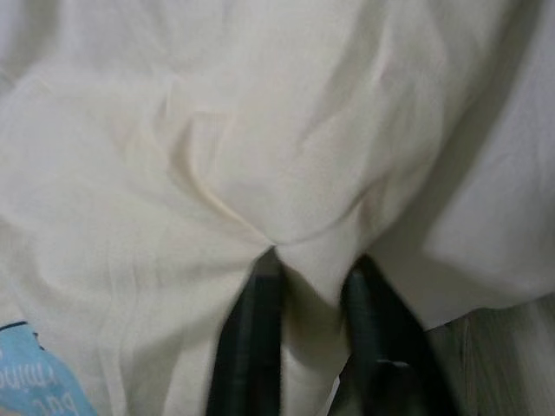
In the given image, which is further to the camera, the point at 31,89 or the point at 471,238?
the point at 31,89

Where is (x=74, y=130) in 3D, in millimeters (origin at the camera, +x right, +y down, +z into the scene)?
(-82, -29, 143)

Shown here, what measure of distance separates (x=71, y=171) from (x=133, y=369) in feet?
0.261

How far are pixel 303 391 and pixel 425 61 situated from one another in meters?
0.093

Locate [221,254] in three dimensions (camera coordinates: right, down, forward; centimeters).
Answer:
(-1.7, 1.7, 11.2)

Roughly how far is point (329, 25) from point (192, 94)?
0.055 m

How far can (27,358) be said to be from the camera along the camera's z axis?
0.142 metres

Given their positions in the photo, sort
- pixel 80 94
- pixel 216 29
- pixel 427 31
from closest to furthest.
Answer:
pixel 427 31, pixel 216 29, pixel 80 94

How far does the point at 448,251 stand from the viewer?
0.394 feet

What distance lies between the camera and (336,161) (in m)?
0.082

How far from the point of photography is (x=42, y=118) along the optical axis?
15.0cm

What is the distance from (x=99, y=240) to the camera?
129 mm

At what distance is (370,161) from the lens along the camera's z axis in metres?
0.082

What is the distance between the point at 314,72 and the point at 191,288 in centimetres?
7.7

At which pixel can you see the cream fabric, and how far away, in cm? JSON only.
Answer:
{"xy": [303, 199], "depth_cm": 8.4}

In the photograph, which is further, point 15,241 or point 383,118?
point 15,241

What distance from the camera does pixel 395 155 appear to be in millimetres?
83

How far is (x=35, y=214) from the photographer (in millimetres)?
141
